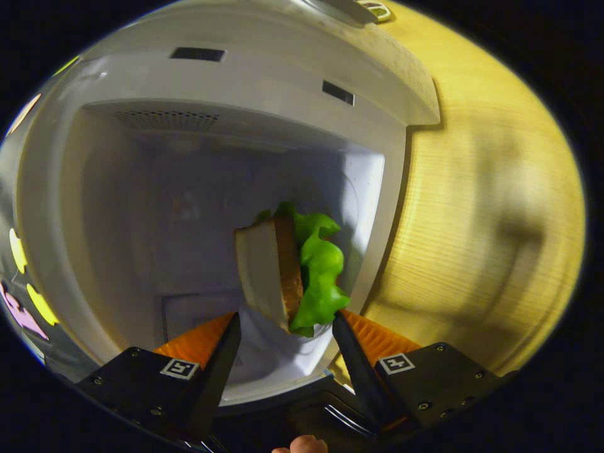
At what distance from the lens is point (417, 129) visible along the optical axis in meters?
0.133

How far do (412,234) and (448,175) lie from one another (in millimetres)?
63

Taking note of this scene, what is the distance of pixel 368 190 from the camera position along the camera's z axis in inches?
5.36

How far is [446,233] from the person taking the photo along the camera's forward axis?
0.125 meters

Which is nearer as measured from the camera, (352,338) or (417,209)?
(352,338)

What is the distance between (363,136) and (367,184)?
0.129 feet

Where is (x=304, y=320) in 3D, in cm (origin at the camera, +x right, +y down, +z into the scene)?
(0.3, 6.9, 11.7)

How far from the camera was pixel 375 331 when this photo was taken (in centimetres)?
10.5

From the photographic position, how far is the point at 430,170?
0.132 meters

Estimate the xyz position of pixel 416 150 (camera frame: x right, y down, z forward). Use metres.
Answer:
(0.099, -0.074, 0.141)

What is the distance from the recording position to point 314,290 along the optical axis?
4.71 inches

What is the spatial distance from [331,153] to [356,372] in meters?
0.175

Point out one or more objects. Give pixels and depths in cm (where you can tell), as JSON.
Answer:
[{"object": "microwave oven", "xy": [143, 207]}, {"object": "food", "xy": [288, 277], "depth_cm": 11.7}, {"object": "table", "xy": [477, 220]}]

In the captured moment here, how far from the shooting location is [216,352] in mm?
80

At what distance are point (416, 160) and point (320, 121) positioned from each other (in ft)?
0.331

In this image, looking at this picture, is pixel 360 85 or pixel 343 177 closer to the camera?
pixel 360 85

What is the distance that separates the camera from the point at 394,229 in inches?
6.43
